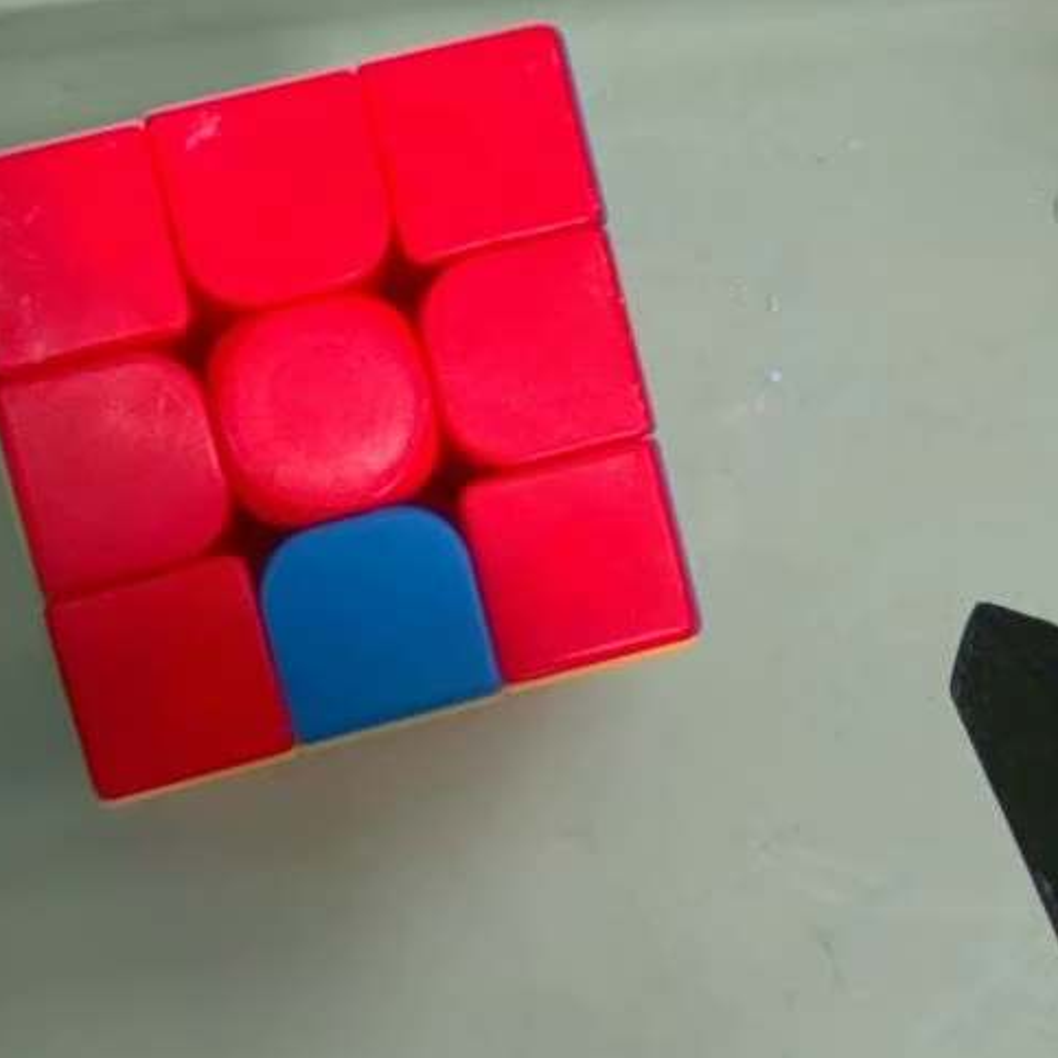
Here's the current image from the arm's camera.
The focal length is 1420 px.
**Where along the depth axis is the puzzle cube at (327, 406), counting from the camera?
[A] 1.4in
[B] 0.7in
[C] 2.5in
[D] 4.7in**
[D] 4.7in

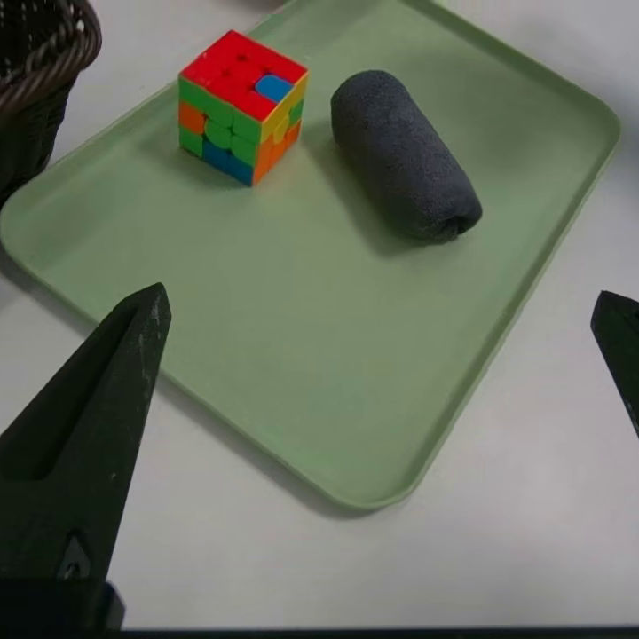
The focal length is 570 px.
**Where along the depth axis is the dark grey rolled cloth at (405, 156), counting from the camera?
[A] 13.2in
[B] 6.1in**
[A] 13.2in

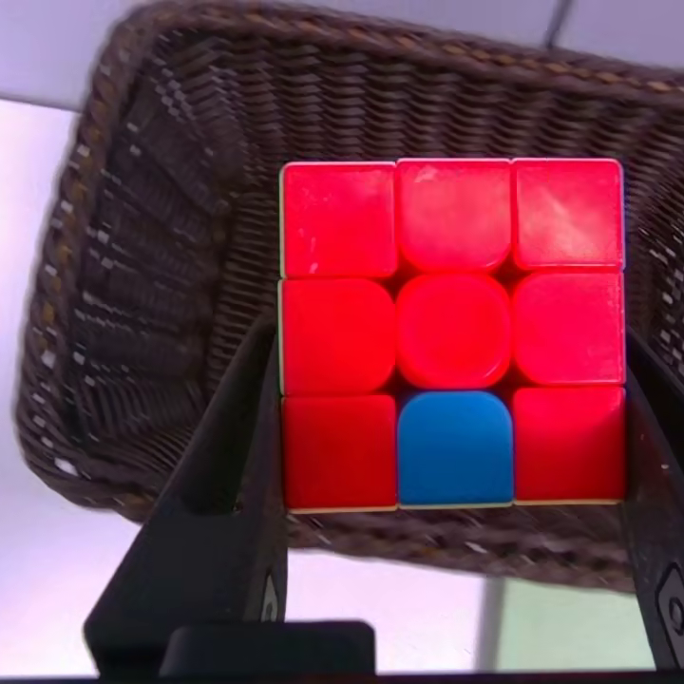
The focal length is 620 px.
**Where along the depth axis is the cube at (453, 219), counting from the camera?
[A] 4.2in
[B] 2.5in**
[A] 4.2in

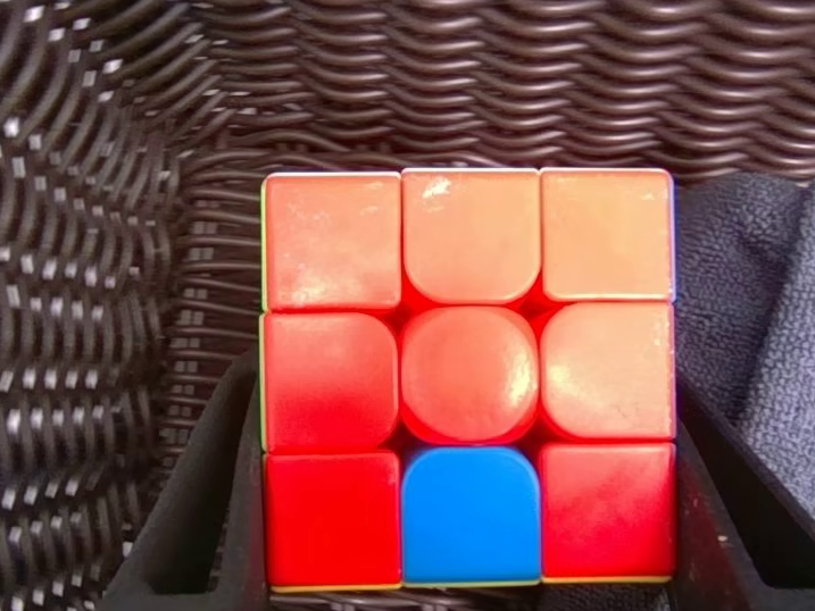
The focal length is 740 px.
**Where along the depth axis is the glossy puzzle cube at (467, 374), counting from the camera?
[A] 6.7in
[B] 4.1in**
[B] 4.1in

